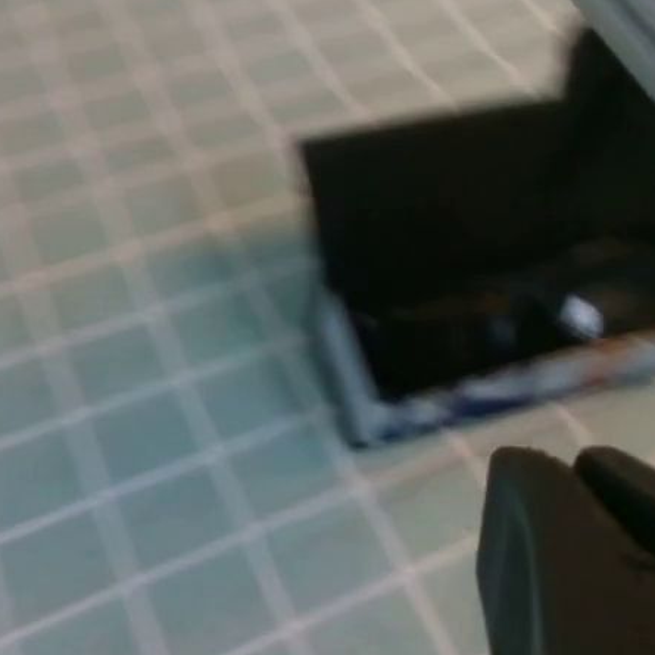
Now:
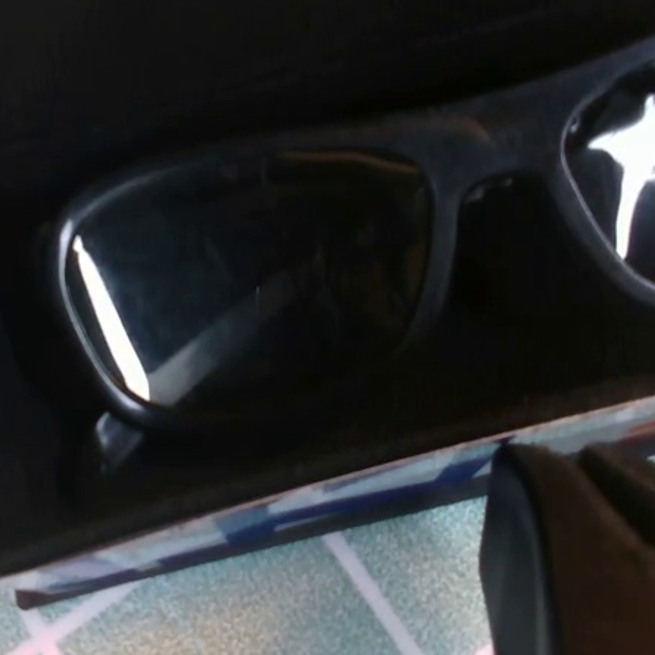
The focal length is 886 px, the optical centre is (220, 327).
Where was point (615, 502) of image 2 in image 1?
on the gripper
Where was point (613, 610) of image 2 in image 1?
on the gripper
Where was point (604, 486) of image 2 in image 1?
on the gripper
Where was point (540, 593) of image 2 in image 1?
on the gripper
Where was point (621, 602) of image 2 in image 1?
on the gripper
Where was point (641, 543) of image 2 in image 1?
on the gripper
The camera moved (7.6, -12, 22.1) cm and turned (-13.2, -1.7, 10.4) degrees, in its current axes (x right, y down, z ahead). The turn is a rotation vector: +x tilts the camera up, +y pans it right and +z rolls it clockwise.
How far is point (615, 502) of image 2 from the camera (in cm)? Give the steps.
Match in image 1: it moves with the camera, so can't triangulate
Depth by eye ≈ 9.4 cm
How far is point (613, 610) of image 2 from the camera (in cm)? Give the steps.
Match in image 1: it moves with the camera, so can't triangulate
Depth by eye ≈ 7.1 cm
